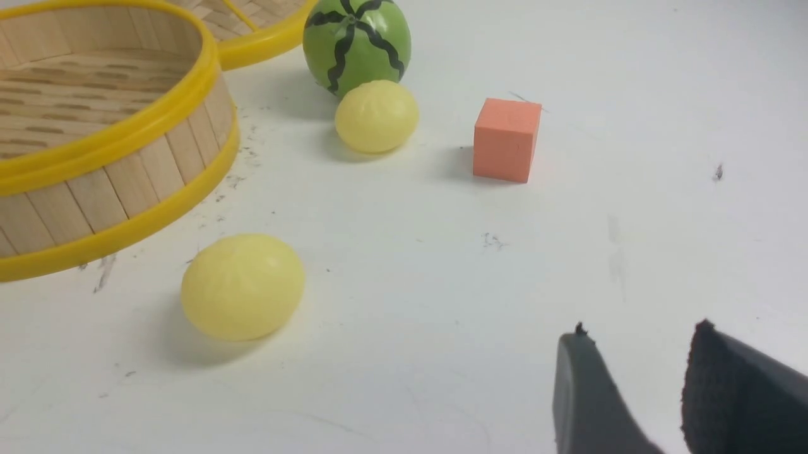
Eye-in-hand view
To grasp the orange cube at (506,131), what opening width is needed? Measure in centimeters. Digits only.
3.5

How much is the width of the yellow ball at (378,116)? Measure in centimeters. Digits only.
5.3

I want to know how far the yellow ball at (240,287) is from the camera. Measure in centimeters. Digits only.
25.0

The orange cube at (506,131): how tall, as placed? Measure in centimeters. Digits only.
3.8

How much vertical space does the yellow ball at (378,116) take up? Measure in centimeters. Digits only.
3.9

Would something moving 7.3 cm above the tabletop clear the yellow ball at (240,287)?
Yes

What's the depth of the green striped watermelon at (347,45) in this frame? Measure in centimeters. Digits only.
36.8

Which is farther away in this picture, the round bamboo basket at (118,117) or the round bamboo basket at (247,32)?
round bamboo basket at (247,32)

